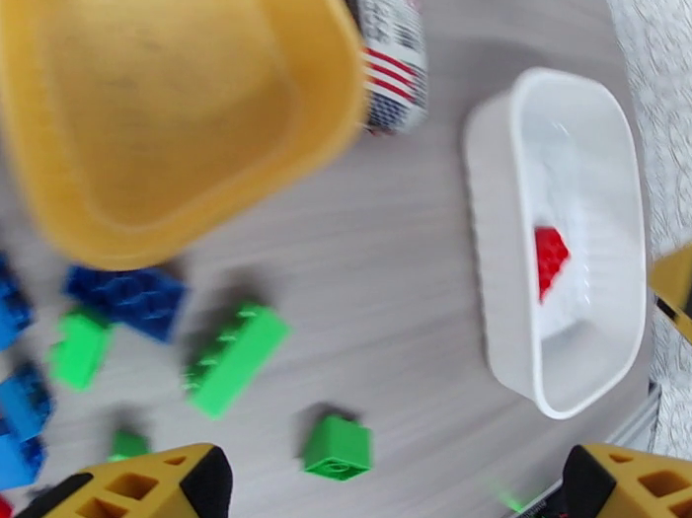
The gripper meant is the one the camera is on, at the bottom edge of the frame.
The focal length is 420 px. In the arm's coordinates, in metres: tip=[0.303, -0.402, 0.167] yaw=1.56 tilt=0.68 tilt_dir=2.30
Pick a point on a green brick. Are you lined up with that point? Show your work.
Green brick: at (235, 358)
Where the gripper would land if lowered straight down: (258, 370)
Offset right in the picture ≈ -0.012 m
Offset up in the picture ≈ 0.007 m
Picture right, in the arm's axes = (cos(yaw), sin(yaw)) = (cos(1.56), sin(1.56)) = (0.011, 1.000)
Picture up, in the arm's axes = (-sin(yaw), cos(yaw)) = (-1.000, 0.011)
Move = offset right × picture right + offset up × picture up = -0.012 × (0.011, 1.000) + 0.007 × (-1.000, 0.011) = (-0.007, -0.012) m
Target = tip + move = (0.303, -0.402) + (-0.007, -0.012) = (0.296, -0.414) m
Length of the move = √((-0.007)² + (-0.012)²) = 0.014 m
Lined up (within 0.02 m)? 0.014 < 0.02, so yes
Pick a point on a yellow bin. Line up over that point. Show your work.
Yellow bin: at (175, 115)
Where the gripper would land if lowered straight down: (258, 370)
Offset right in the picture ≈ -0.044 m
Offset up in the picture ≈ 0.133 m
Picture right, in the arm's axes = (cos(yaw), sin(yaw)) = (cos(1.56), sin(1.56)) = (0.011, 1.000)
Picture up, in the arm's axes = (-sin(yaw), cos(yaw)) = (-1.000, 0.011)
Move = offset right × picture right + offset up × picture up = -0.044 × (0.011, 1.000) + 0.133 × (-1.000, 0.011) = (-0.133, -0.043) m
Target = tip + move = (0.303, -0.402) + (-0.133, -0.043) = (0.170, -0.445) m
Length of the move = √((-0.133)² + (-0.043)²) = 0.140 m
Lined up before moving (within 0.02 m)? 0.140 ≥ 0.02, so no
